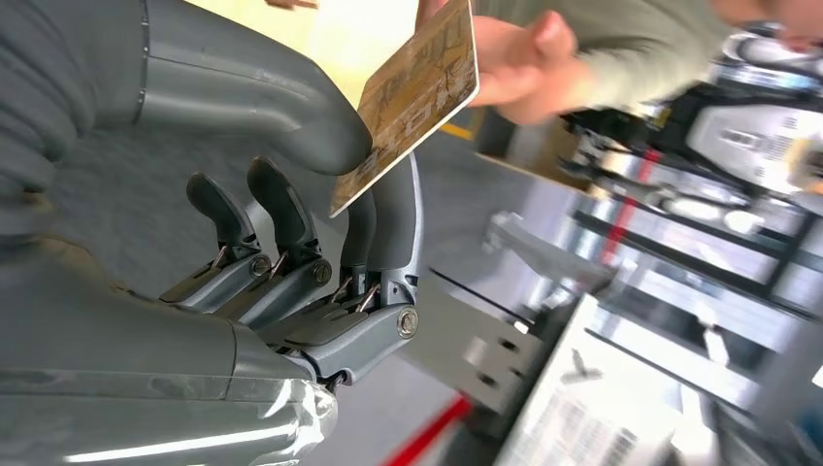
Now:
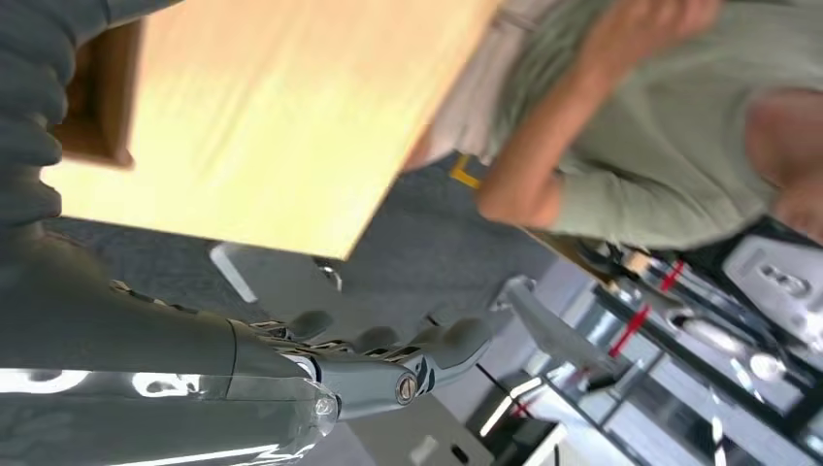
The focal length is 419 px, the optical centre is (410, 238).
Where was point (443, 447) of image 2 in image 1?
[491, 343]
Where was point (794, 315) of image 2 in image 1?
[756, 167]
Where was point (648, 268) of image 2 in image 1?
[624, 163]
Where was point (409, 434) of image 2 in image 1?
[460, 345]
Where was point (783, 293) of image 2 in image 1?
[744, 151]
